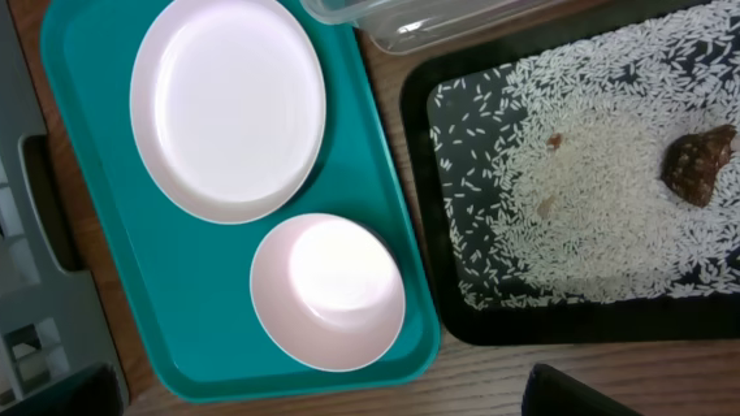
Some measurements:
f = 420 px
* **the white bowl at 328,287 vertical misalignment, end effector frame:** 4.7 inches down.
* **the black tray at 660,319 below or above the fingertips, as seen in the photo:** Above.
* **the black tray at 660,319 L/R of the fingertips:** Right.
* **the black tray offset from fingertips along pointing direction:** 5.7 inches.
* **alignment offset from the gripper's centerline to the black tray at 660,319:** 8.3 inches to the right, then 3.4 inches down.
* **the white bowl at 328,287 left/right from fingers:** 0.2 inches to the right.
